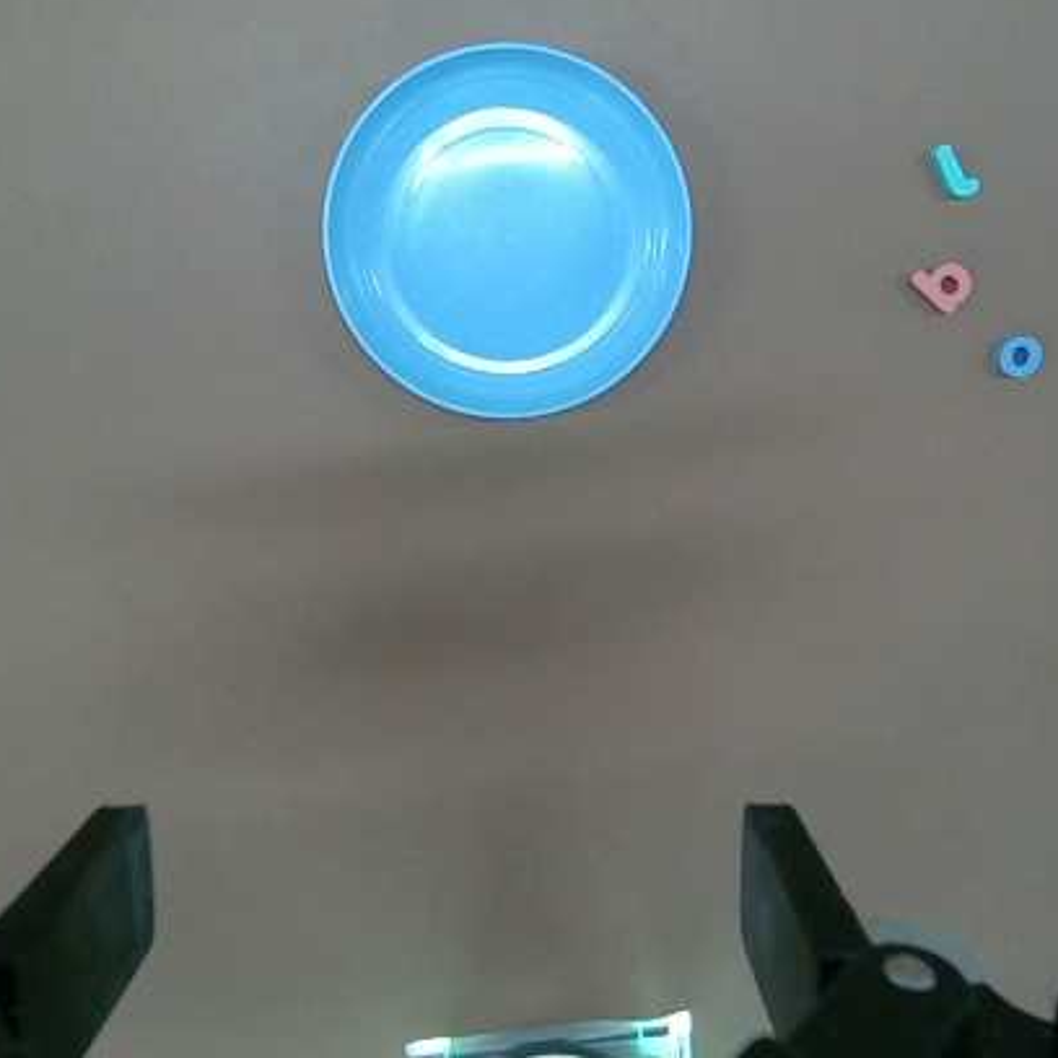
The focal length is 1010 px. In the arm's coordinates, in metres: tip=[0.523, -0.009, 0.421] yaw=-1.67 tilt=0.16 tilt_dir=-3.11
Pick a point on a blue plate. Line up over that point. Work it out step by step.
Blue plate: at (506, 229)
Where the gripper would land: (478, 374)
Offset right in the picture ≈ 0.018 m
Offset up in the picture ≈ 0.080 m
Picture right, in the arm's axes = (cos(yaw), sin(yaw)) = (cos(-1.67), sin(-1.67)) = (-0.099, -0.995)
Picture up, in the arm's axes = (-sin(yaw), cos(yaw)) = (0.995, -0.099)
Move = offset right · picture right + offset up · picture up = 0.018 · (-0.099, -0.995) + 0.080 · (0.995, -0.099) = (0.078, -0.026) m
Goal = tip + move = (0.523, -0.009) + (0.078, -0.026) = (0.601, -0.035) m
Length of the move = √(0.078² + (-0.026)²) = 0.082 m
Lined up already (within 0.02 m)? 0.082 ≥ 0.02, so no
